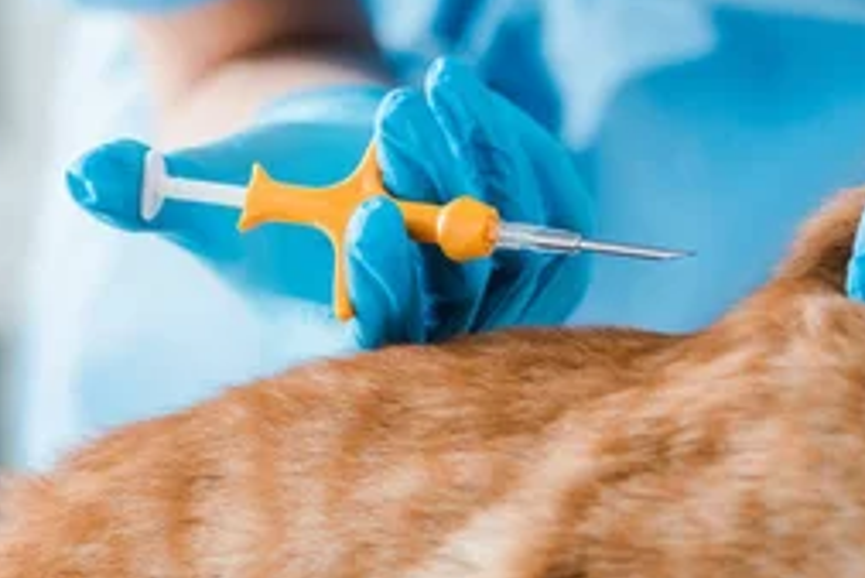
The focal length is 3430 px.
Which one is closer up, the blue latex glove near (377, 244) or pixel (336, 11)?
blue latex glove near (377, 244)
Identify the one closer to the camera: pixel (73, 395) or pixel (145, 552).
pixel (145, 552)
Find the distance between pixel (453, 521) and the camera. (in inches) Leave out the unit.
25.5
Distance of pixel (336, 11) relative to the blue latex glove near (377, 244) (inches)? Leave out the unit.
11.7
